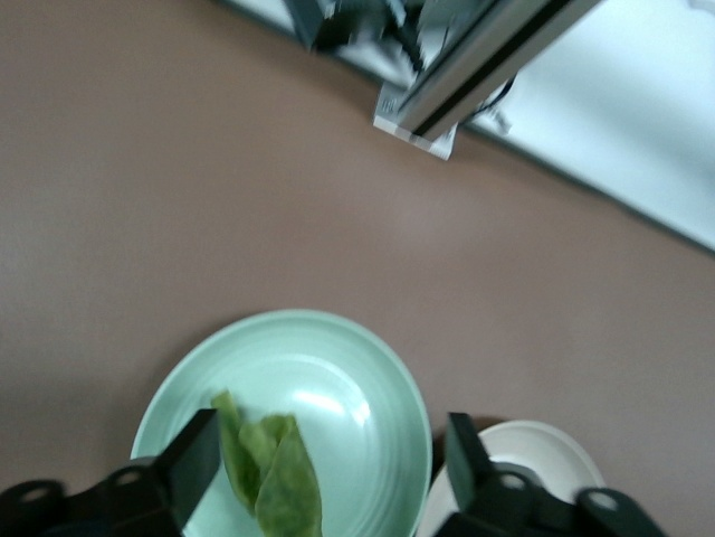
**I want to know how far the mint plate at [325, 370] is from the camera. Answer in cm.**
28.8

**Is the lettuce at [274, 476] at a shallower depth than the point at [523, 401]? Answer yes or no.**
Yes.

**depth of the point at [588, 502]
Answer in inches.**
3.9

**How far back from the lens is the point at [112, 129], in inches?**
10.8

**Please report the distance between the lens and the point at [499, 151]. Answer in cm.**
39.1

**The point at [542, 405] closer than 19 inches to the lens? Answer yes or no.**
Yes.

